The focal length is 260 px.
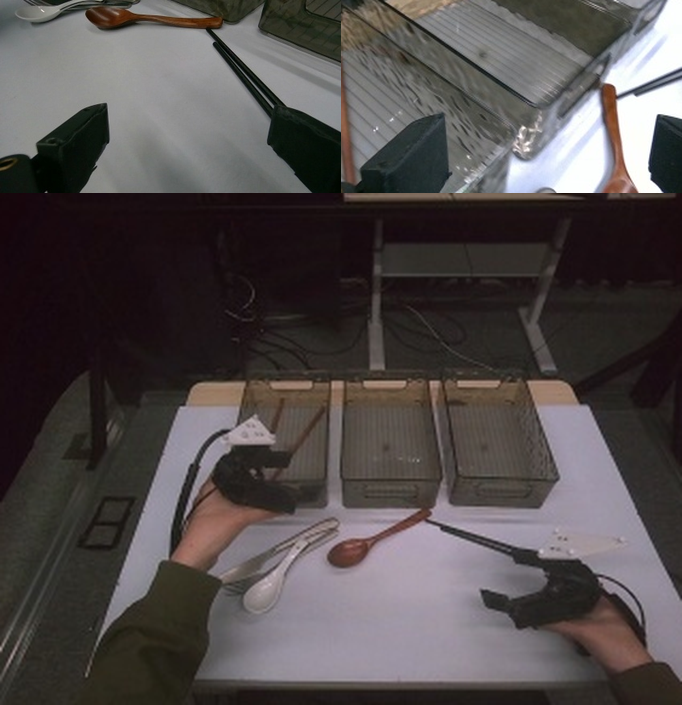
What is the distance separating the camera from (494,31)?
0.35 metres

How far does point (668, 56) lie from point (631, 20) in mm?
124

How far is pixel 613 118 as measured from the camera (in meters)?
0.26

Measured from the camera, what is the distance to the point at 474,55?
0.32m

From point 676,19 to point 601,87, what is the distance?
0.795 ft

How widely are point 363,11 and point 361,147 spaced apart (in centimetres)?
13.5

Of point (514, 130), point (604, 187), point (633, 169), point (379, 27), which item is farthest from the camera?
point (379, 27)

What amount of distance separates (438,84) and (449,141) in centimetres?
6.3

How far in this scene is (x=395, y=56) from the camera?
216mm

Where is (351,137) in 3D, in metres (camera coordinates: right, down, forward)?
(-0.137, 0.035, 0.230)

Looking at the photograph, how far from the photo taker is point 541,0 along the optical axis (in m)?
0.32

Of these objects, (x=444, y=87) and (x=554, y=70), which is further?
(x=554, y=70)

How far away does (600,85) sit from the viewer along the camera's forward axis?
0.954ft

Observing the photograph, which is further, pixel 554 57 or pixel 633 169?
pixel 554 57

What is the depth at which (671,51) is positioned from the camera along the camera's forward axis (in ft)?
1.19

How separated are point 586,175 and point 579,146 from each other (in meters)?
0.03

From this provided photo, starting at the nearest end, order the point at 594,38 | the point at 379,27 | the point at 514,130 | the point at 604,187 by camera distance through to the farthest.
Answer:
the point at 514,130
the point at 604,187
the point at 379,27
the point at 594,38

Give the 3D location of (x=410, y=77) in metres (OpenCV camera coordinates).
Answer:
(-0.082, -0.015, 0.219)

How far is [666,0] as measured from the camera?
0.36 m

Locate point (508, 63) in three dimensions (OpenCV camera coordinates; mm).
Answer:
(-3, -38, 312)

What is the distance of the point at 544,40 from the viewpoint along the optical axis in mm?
344

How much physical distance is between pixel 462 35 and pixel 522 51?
0.08 metres

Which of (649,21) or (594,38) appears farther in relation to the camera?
(649,21)
